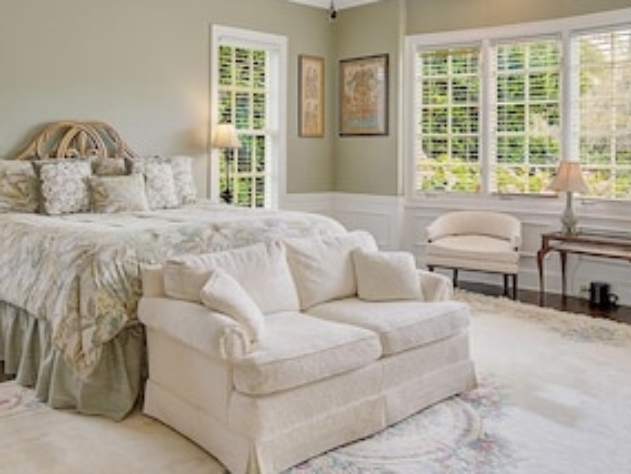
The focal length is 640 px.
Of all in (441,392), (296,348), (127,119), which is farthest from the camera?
(127,119)

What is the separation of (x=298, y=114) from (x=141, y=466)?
509cm

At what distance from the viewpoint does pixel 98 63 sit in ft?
17.5

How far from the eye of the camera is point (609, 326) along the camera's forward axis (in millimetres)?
5443

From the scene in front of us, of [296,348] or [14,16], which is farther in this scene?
[14,16]

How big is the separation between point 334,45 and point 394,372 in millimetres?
5171

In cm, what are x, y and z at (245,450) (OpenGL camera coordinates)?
(-31, -85, -273)

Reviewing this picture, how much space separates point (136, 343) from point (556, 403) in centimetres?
228

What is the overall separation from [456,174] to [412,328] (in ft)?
13.2

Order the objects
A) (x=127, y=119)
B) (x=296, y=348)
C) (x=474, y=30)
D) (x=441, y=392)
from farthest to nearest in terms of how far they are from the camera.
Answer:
(x=474, y=30), (x=127, y=119), (x=441, y=392), (x=296, y=348)

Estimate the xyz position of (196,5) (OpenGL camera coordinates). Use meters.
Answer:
(-1.19, 2.31, -6.05)

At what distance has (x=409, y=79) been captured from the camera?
7.20 meters

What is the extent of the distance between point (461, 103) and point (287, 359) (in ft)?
16.2

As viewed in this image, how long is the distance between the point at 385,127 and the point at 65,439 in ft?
17.0

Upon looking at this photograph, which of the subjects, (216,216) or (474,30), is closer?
(216,216)

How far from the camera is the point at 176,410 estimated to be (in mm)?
3104

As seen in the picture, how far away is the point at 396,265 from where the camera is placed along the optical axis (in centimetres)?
381

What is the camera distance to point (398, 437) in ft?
10.8

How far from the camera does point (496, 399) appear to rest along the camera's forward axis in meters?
3.85

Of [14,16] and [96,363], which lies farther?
[14,16]

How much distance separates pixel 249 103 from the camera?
688 centimetres

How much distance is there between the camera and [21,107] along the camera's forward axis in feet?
15.8

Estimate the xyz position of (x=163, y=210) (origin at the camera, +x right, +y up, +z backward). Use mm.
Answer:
(-1225, 219, -4989)
